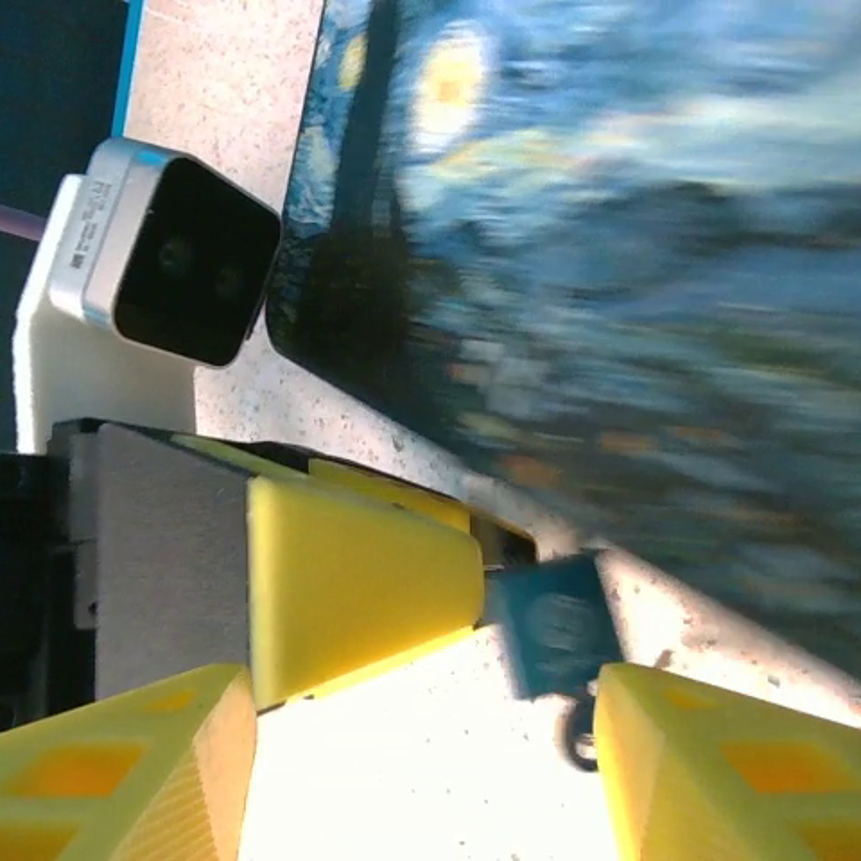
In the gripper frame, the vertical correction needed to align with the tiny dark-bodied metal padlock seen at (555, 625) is 2.6 cm down.
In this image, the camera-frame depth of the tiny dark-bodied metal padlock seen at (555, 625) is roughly 14.4 cm.
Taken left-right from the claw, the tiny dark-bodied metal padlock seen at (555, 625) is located 2.7 cm right.
